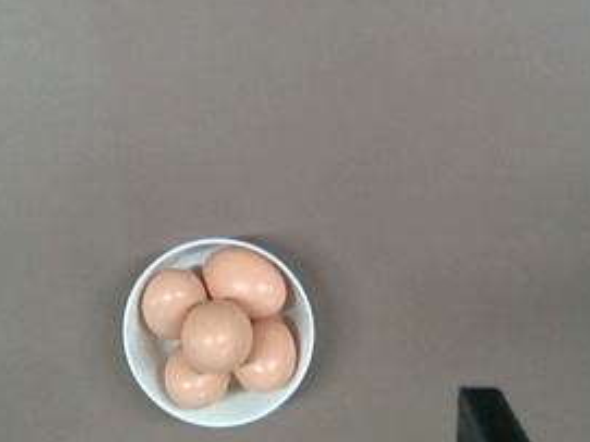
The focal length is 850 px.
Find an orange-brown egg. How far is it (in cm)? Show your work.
Pixel: (271, 362)
Opposite edges: (258, 390), (282, 322)
Size in the image = sqrt((282 - 258)^2 + (390 - 322)^2) = 72 px
Actual size ≈ 4.3 cm
Depth = focal length * actual size / size in the image = 850 * 4.3 / 72 = 50.8 cm
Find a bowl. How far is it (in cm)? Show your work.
Pixel: (149, 351)
Opposite edges: (123, 333), (312, 333)
Size in the image = 312 - 123 = 189 px
Actual size ≈ 12.0 cm
Depth = focal length * actual size / size in the image = 850 * 12.0 / 189 = 54.0 cm
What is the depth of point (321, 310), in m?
0.568
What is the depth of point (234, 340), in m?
0.502
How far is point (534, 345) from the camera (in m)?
0.567
